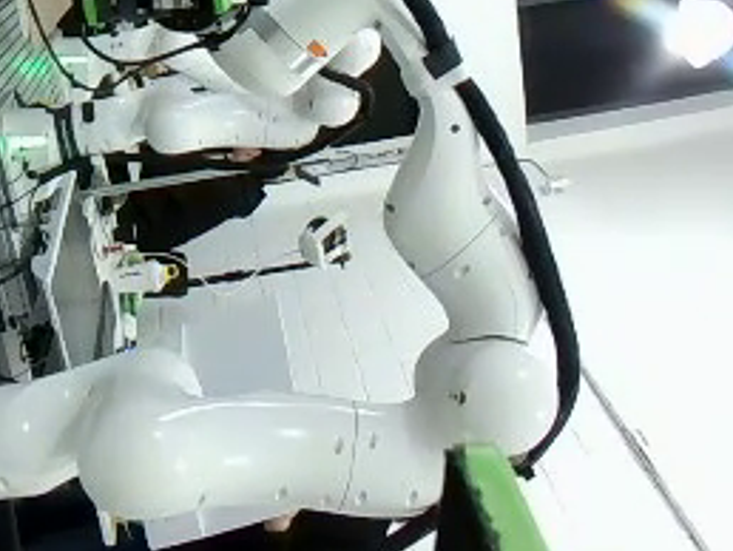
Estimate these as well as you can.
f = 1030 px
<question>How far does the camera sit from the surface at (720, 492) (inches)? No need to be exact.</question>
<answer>Around 140 inches.</answer>
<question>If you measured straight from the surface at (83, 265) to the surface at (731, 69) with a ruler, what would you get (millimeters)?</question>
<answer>5173 millimeters or so.</answer>
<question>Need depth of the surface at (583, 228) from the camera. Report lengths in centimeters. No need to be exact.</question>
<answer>I'd say 528 centimeters.</answer>
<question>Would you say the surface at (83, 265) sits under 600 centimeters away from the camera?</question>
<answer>yep</answer>
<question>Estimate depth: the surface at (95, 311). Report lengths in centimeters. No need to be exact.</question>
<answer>Close to 234 centimeters.</answer>
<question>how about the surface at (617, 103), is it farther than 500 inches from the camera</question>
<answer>nope</answer>
